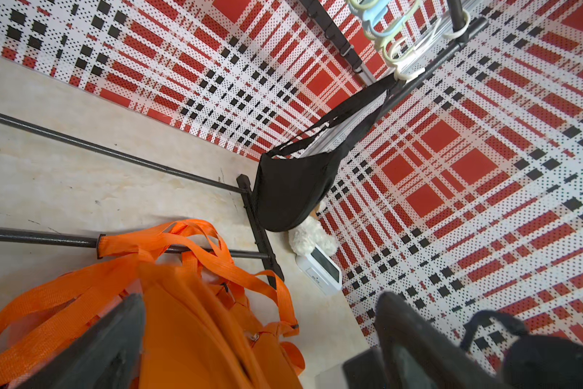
Tell me the along-axis distance from the gripper's tips to the black bag seen at 293,183. Answer in mm.
=> 401 mm
How far must I translate sideways so my jaws align with the black bag seen at 293,183? Answer in mm.
=> Right: 75 mm
